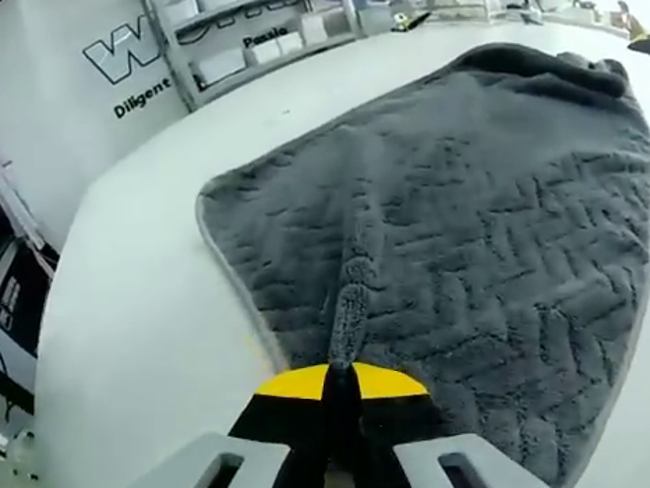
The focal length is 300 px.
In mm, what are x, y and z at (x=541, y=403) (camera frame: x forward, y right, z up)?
(81, 86, -65)

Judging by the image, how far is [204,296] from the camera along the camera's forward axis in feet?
0.630

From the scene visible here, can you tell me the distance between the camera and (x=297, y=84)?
0.614 meters

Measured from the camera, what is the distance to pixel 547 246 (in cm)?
12.7

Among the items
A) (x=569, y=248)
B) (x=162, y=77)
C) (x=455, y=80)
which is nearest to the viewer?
(x=569, y=248)

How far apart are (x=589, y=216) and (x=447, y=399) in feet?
0.454

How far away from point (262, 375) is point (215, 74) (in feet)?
7.880

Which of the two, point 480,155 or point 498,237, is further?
point 480,155

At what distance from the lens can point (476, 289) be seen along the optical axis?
127 mm

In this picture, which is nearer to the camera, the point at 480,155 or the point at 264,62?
the point at 480,155

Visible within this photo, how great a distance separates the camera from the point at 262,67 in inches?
79.76

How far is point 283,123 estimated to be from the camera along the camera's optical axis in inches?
15.94

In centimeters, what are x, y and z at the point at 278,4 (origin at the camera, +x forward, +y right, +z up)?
(213.0, -48.2, 228.5)

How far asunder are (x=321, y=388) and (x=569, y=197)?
18.2 cm

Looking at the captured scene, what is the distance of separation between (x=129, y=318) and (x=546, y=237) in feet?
0.983

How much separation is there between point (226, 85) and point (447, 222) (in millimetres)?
2276

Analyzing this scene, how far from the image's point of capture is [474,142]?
203 millimetres

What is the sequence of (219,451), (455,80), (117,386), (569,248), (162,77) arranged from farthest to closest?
(162,77) → (455,80) → (117,386) → (569,248) → (219,451)

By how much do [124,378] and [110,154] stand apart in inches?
98.15

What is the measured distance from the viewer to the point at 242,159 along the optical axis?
34.7 cm

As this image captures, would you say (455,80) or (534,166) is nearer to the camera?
(534,166)

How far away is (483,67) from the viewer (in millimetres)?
295

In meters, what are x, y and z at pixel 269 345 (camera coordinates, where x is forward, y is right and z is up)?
(0.146, -0.029, -0.053)
